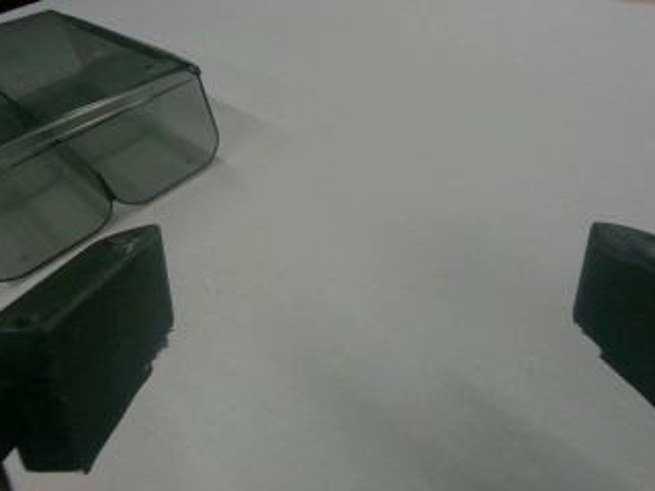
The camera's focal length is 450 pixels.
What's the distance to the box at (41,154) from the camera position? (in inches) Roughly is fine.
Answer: Depth: 7 inches.
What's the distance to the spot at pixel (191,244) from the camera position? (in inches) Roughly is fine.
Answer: Depth: 8 inches.
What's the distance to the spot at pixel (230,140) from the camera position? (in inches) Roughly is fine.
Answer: Depth: 10 inches.
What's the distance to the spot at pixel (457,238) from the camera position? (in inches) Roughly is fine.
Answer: Depth: 7 inches.
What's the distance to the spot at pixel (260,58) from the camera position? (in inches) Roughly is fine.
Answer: Depth: 13 inches.
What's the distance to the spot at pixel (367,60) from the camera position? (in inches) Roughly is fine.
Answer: Depth: 12 inches.
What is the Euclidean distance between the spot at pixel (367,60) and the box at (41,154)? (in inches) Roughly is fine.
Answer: Roughly 8 inches in a straight line.
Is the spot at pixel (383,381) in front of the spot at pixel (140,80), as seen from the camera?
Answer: Yep
